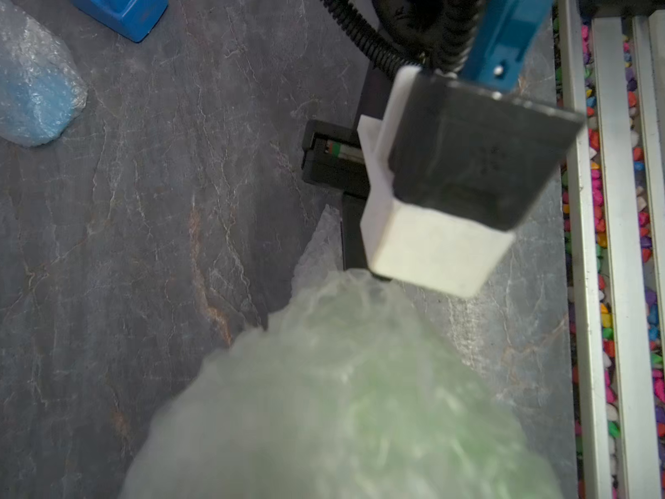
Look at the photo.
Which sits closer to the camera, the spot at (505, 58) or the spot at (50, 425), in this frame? the spot at (505, 58)
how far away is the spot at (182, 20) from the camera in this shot 26.0 cm
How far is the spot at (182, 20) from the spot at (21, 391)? 35.0 cm
